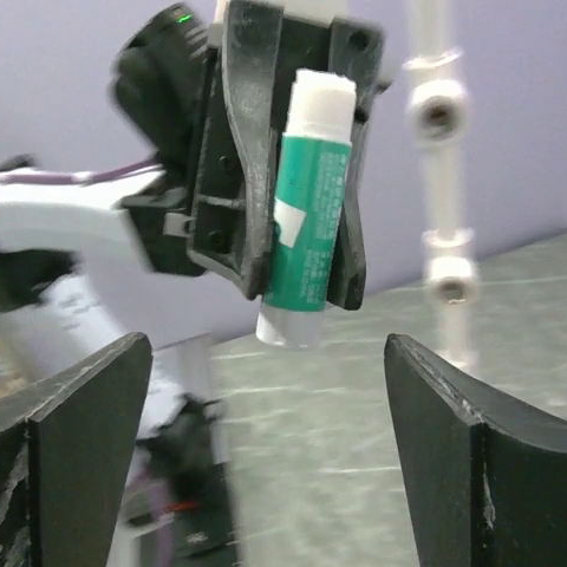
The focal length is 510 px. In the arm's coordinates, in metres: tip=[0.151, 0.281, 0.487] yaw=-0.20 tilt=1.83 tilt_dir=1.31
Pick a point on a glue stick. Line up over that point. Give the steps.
Glue stick: pixel (321, 99)
Where the gripper would land: (268, 345)
Error right in the image: about 0.027 m
Error up in the image: about 0.026 m
Image right, in the arm's axes = (cos(yaw), sin(yaw)) = (cos(-0.20), sin(-0.20)) = (0.980, -0.199)
Image up, in the arm's axes = (-sin(yaw), cos(yaw)) = (0.199, 0.980)
Move = error right * image right + error up * image up = 0.027 * (0.980, -0.199) + 0.026 * (0.199, 0.980) = (0.032, 0.020) m
Goal = tip + move = (0.151, 0.281) + (0.032, 0.020) = (0.183, 0.301) m
Length of the move = sqrt(0.032^2 + 0.020^2) = 0.038 m
Lined up before moving (within 0.02 m)? 0.038 >= 0.02, so no
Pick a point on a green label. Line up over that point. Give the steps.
Green label: pixel (314, 158)
Where the gripper would land: (268, 345)
Error right in the image: about 0.023 m
Error up in the image: about 0.018 m
Image right, in the arm's axes = (cos(yaw), sin(yaw)) = (cos(-0.20), sin(-0.20)) = (0.980, -0.199)
Image up, in the arm's axes = (-sin(yaw), cos(yaw)) = (0.199, 0.980)
Move = error right * image right + error up * image up = 0.023 * (0.980, -0.199) + 0.018 * (0.199, 0.980) = (0.026, 0.013) m
Goal = tip + move = (0.151, 0.281) + (0.026, 0.013) = (0.177, 0.294) m
Length of the move = sqrt(0.026^2 + 0.013^2) = 0.029 m
Lined up before moving (within 0.02 m)? 0.029 >= 0.02, so no
